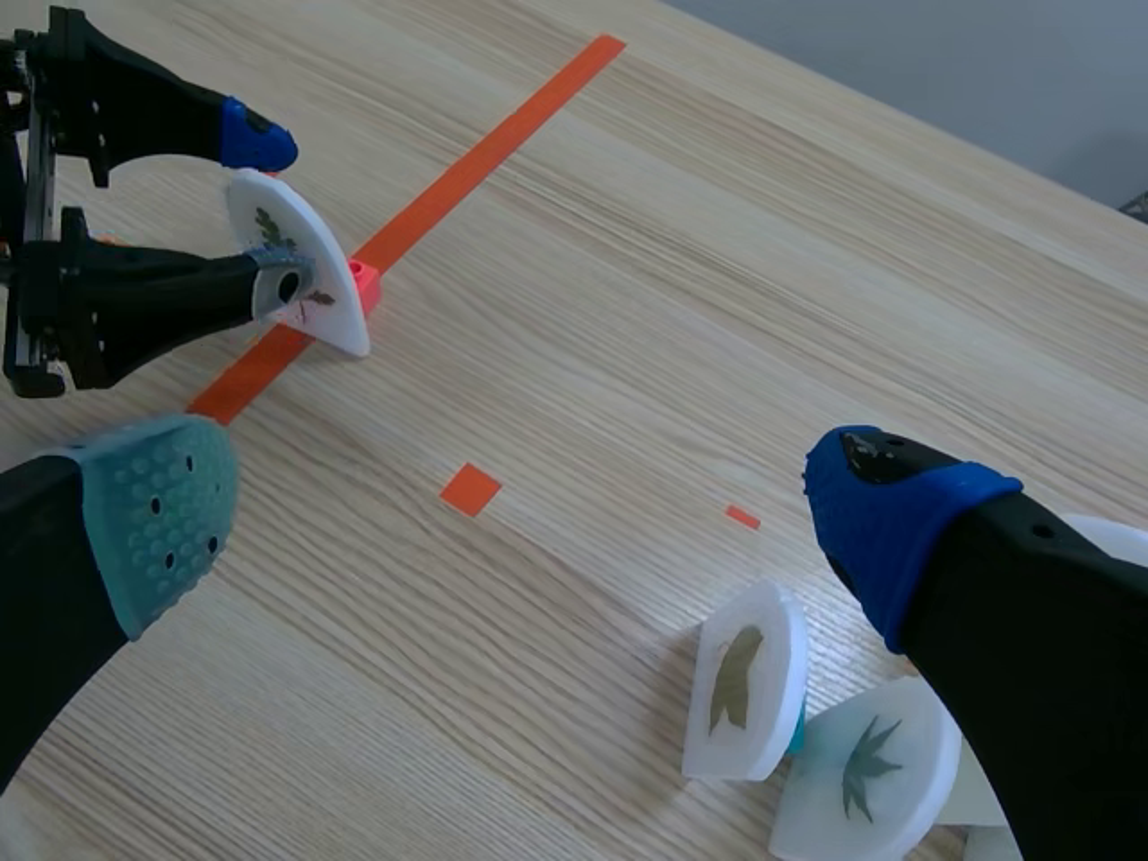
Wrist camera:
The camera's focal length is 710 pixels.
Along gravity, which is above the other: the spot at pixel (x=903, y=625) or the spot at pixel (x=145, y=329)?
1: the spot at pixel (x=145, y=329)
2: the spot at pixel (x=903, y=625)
2
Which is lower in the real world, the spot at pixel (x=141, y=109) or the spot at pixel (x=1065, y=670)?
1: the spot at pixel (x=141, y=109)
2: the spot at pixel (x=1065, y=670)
1
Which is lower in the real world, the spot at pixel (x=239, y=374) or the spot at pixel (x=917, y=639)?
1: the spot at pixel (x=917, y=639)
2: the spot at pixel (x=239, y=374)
2
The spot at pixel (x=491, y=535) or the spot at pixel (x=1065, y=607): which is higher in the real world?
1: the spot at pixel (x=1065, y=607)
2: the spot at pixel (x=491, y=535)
1
